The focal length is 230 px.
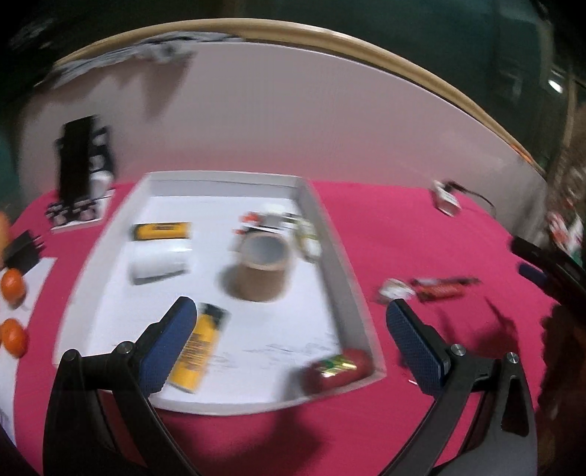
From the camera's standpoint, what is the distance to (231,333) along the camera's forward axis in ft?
0.585

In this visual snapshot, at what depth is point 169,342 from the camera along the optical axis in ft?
0.256

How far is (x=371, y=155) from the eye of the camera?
1.420 ft

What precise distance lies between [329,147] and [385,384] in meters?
0.384

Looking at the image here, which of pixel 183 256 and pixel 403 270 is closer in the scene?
pixel 183 256

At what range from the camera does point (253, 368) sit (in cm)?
15.8

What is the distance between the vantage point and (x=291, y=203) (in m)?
0.354

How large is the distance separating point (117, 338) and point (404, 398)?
0.844 ft

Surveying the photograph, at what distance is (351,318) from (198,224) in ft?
0.704

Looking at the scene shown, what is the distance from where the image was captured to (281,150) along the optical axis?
0.384 metres

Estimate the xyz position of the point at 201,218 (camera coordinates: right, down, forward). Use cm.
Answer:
(-12.3, -2.7, 29.1)

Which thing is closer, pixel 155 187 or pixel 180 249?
pixel 180 249

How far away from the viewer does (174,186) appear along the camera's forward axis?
0.312 m

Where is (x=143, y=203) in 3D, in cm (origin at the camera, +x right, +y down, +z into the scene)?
(-21.7, -5.0, 28.0)

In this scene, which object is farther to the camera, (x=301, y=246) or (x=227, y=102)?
(x=227, y=102)

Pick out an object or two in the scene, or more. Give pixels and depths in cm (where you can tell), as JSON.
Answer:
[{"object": "white tray", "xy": [332, 256], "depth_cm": 23.7}, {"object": "brown tape roll", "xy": [262, 269], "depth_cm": 18.0}, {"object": "cat stand", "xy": [101, 184], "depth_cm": 26.1}, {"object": "white bottle", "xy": [160, 261], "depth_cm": 18.9}, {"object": "black plug", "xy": [24, 246]}]

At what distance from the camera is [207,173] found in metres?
0.317

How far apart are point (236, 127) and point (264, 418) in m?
0.382
